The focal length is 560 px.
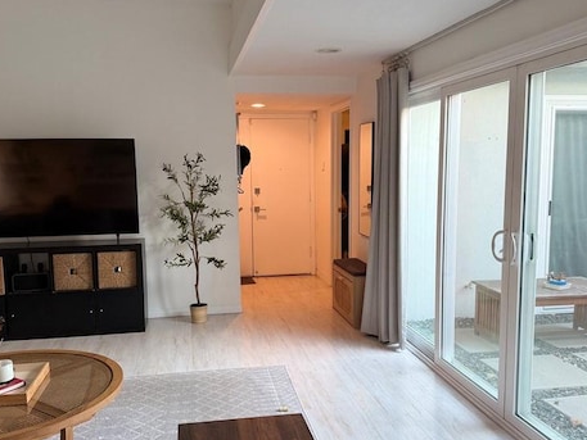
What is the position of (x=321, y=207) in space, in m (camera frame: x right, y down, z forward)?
(0.37, -0.16, 7.27)

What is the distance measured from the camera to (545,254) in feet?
9.36

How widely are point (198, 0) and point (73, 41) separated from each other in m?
1.17

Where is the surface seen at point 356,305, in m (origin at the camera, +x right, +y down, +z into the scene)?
(0.57, 0.78, 5.02)

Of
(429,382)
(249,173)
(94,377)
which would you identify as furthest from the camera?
(249,173)

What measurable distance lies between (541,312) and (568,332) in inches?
7.1

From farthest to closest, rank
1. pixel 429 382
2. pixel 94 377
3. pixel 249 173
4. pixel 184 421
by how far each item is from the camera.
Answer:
pixel 249 173, pixel 429 382, pixel 184 421, pixel 94 377

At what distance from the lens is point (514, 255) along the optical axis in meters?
3.00

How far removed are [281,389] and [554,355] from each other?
1.66m

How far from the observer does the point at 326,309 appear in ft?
18.7

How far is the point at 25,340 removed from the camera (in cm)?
470

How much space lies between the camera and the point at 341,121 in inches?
258

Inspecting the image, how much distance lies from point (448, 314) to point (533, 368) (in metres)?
0.97

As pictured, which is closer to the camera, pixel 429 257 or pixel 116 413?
pixel 116 413

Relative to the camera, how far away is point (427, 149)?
14.0ft

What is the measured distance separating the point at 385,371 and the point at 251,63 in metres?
2.75

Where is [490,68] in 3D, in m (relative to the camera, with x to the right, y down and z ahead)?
(1.09, -0.84, 3.14)

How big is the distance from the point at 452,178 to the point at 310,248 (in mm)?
3937

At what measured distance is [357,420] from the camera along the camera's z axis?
3.18 metres

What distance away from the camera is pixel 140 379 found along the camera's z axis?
3805 millimetres

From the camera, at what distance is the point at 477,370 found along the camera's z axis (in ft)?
11.7

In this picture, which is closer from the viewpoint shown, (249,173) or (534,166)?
(534,166)

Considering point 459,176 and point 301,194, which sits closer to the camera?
point 459,176
